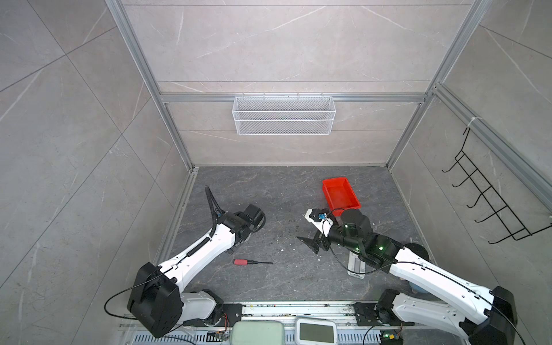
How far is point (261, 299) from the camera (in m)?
0.79
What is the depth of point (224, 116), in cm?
102.6
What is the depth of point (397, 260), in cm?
50.4
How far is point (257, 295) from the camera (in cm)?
79.4
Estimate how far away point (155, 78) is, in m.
0.88
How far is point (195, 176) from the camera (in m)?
1.20
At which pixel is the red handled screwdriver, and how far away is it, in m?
(237, 262), 0.858 m
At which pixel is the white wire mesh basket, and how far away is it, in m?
(309, 116), 0.912 m
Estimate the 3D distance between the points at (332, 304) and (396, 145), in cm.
88.7
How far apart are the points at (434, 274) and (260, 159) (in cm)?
97.1
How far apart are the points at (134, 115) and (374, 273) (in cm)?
113.5
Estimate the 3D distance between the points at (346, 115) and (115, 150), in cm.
96.8
